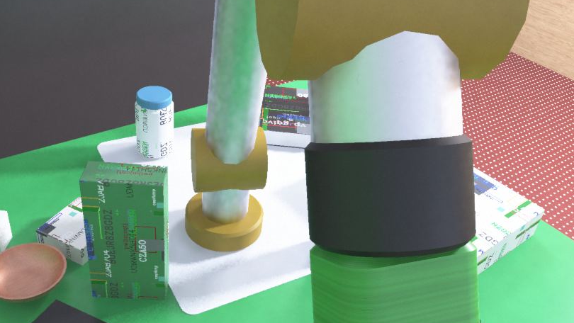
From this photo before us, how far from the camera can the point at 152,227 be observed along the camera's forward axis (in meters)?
0.683

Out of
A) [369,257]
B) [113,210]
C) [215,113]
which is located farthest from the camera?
[215,113]

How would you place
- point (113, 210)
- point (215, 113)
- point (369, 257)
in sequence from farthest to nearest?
point (215, 113) → point (113, 210) → point (369, 257)

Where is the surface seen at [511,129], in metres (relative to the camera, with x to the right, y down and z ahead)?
(1.006, -0.142, 2.629)

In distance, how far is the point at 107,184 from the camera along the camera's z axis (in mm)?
645

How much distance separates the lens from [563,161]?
96.72 inches

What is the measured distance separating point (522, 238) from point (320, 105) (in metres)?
0.768

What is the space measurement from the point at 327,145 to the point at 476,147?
7.742 feet

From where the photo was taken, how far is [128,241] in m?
0.694

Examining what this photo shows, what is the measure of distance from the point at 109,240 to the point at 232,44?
27.6cm

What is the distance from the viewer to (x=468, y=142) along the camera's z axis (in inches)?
9.68

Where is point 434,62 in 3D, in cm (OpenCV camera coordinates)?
(5.9, -4.0, 23.4)

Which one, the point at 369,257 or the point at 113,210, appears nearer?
the point at 369,257

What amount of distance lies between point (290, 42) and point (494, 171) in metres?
2.268

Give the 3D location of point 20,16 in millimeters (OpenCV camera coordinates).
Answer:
(-523, -284, 1139)

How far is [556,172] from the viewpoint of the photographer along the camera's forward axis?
2378 millimetres

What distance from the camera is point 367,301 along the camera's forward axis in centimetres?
23.8

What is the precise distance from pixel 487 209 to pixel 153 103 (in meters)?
0.552

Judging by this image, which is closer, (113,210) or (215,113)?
(113,210)

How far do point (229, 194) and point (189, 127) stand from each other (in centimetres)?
33.3

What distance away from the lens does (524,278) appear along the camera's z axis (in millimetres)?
865

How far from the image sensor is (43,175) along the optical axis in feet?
3.082
